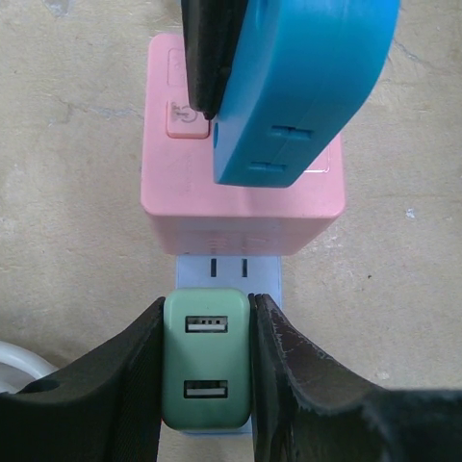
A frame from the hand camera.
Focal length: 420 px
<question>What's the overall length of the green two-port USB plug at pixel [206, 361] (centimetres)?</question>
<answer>3.9</answer>
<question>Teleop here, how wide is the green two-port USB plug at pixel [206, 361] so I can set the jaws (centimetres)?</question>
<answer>2.5</answer>
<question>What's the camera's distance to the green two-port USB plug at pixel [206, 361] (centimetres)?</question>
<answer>11.8</answer>
